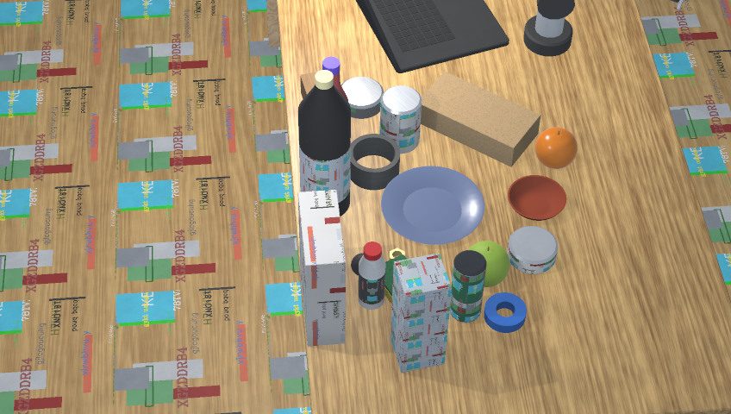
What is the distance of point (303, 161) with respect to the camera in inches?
99.91

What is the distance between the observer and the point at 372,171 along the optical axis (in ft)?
8.664

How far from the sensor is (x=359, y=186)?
2.679 meters

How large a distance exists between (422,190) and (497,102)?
23.0 centimetres

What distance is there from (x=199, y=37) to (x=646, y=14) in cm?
117.4

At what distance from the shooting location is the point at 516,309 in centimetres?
248.3

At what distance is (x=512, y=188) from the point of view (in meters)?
2.650

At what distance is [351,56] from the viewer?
2900 millimetres

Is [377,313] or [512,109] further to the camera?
[512,109]

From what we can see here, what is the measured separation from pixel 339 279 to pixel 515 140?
1.754 ft

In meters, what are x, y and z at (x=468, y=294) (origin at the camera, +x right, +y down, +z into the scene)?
(0.168, 0.142, 2.424)

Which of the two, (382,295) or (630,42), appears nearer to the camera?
(382,295)

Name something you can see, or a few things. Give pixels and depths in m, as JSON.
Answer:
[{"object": "can", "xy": [532, 249], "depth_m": 2.546}]

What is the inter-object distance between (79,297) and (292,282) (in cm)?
47.1

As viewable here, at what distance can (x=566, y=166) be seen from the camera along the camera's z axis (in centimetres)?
269.1

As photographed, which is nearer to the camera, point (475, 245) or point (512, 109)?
point (475, 245)

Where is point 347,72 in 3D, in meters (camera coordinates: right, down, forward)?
(-0.034, -0.260, 2.872)

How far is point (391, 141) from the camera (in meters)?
2.689
